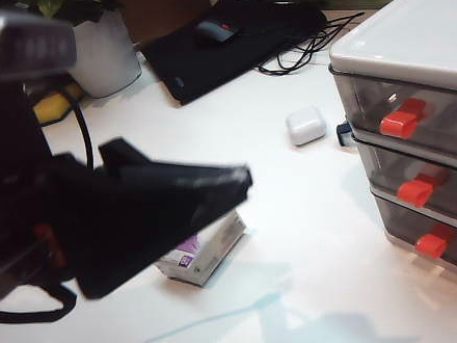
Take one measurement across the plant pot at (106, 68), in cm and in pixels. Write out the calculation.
Physical size ≈ 13.9 cm
Edge pixels: (86, 21), (114, 93)
Size in pixels = √((114 − 86)² + (93 − 21)²) = 77 px
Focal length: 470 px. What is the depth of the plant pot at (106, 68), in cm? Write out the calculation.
Depth = focal length × physical size / size in pixels = 470 × 13.9 / 77 = 84.8 cm
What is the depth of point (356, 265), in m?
0.38
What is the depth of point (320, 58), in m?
0.71
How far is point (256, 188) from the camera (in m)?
0.51
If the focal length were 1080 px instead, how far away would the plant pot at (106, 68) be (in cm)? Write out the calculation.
Depth = focal length × physical size / size in pixels = 1080 × 13.9 / 77 = 195.0 cm
